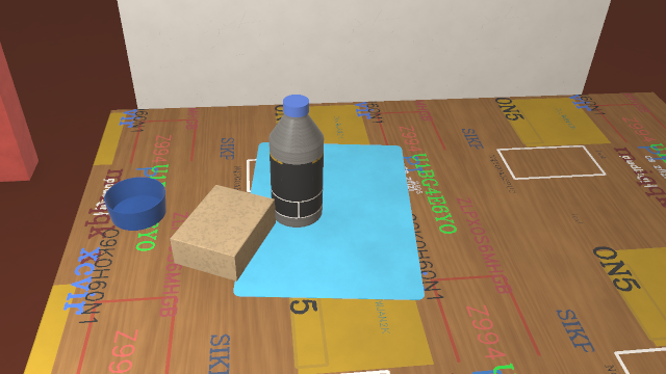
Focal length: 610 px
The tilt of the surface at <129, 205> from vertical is 89°.
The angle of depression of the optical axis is 38°.
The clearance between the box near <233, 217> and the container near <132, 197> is 5 cm.
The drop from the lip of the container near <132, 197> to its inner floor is 3 cm.
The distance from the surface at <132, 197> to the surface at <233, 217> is 17 cm.
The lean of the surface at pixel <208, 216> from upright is 90°.
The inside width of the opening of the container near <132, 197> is 7 cm.
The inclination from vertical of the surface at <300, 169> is 0°.
